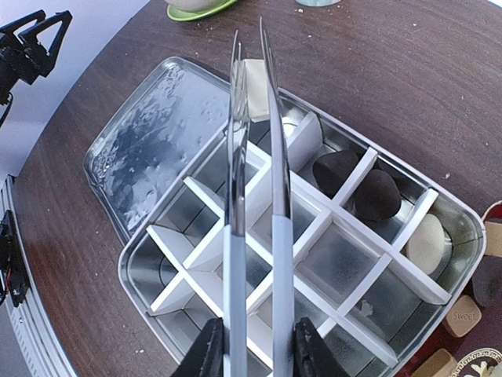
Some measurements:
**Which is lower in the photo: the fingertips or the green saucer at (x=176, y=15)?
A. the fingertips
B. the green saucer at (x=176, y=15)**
A

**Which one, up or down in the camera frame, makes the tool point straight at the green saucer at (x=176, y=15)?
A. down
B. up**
B

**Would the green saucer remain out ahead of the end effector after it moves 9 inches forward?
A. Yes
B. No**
A

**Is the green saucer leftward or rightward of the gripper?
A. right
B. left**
B

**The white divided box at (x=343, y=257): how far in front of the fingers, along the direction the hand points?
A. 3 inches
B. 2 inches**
A

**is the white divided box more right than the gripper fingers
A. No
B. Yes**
B

